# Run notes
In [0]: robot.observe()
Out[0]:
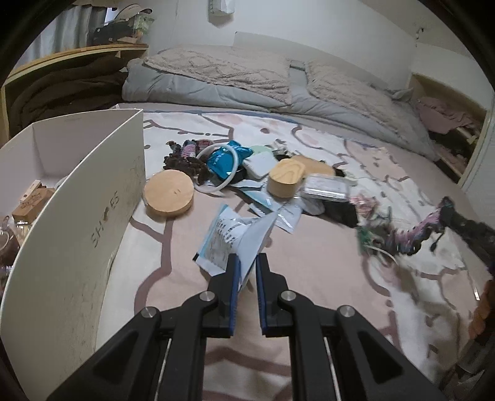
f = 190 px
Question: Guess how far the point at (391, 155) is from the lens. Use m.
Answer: 0.510

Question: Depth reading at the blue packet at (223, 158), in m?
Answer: 0.277

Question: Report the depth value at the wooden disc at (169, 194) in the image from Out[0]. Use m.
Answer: 0.228

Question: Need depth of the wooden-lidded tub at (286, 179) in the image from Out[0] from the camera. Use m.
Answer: 0.255

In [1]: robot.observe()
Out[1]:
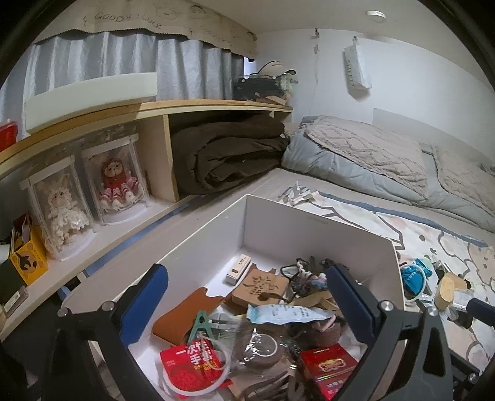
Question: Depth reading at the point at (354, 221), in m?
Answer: 0.485

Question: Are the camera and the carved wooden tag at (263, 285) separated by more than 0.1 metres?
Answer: yes

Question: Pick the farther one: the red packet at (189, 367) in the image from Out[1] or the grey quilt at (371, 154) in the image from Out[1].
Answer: grey quilt

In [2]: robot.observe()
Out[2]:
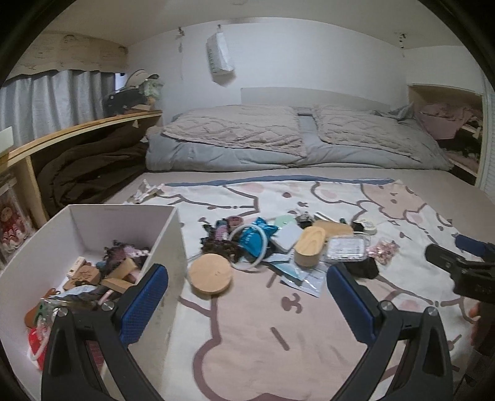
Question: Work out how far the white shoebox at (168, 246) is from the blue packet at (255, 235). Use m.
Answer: 0.152

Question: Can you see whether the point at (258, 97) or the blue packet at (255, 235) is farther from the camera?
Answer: point at (258, 97)

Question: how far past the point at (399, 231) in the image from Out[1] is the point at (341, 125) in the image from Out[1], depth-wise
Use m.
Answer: 0.404

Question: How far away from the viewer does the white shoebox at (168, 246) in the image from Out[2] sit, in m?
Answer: 0.222

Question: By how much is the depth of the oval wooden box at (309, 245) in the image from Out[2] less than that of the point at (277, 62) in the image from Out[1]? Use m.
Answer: 0.614

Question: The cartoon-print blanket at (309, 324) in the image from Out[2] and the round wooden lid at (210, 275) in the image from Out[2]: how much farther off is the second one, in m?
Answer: 0.068

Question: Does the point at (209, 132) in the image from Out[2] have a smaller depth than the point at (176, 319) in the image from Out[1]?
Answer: no

